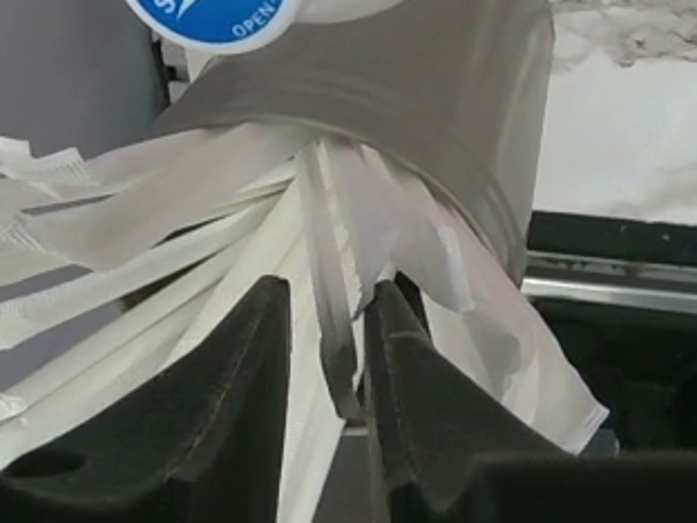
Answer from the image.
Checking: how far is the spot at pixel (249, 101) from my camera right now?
Around 194 millimeters.

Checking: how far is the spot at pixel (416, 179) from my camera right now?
Around 189 millimeters.

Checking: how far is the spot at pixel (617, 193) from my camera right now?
Around 358 millimeters.

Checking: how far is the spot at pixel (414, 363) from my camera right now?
Around 101 millimeters.

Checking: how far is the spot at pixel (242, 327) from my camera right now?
Around 114 millimeters.

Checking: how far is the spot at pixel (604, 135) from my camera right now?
Around 343 millimeters.

